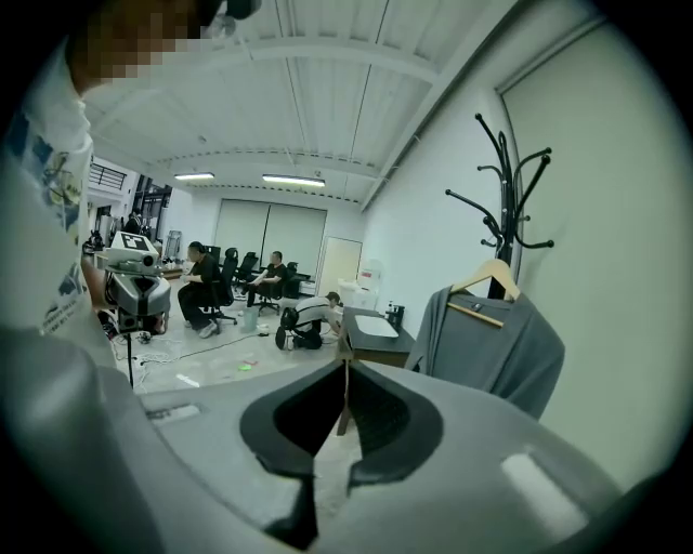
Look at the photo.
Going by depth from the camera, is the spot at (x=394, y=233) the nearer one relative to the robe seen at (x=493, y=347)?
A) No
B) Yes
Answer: A
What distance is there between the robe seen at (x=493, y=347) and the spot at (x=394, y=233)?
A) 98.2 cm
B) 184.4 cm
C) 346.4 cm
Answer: B
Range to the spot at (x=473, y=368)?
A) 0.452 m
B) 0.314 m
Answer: B
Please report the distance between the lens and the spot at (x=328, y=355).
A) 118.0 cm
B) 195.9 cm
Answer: B
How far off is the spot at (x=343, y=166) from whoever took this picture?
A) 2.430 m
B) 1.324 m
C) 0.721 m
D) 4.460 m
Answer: A
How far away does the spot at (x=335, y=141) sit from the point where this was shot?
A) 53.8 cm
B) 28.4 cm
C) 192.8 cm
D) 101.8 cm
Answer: C
